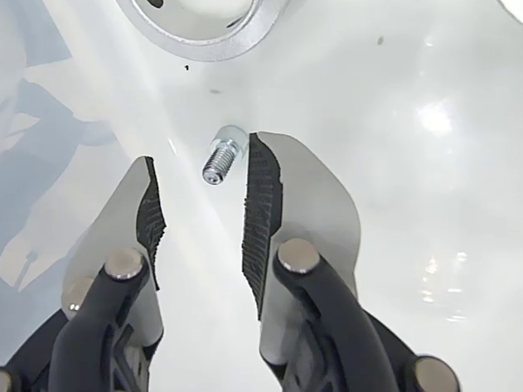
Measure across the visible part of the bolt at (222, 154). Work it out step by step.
True span ≈ 2.3 cm
Edges: (203, 181), (242, 130)
Apparent span = sqrt((242 - 203)^2 + (181 - 130)^2) = 64 px
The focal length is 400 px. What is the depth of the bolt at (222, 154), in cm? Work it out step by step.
Distance = focal length * true span / apparent span = 400 * 2.3 / 64 = 14.4 cm
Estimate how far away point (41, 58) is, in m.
0.147
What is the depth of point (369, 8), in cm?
9.9
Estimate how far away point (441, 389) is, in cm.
6.7
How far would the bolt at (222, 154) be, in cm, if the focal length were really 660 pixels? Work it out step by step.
Distance = focal length * true span / apparent span = 660 * 2.3 / 64 = 23.7 cm
